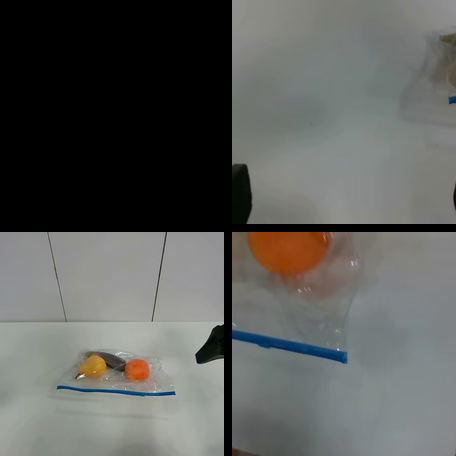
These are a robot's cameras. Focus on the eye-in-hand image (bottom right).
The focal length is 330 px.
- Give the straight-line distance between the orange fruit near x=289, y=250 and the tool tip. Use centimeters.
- roughly 25.3 cm
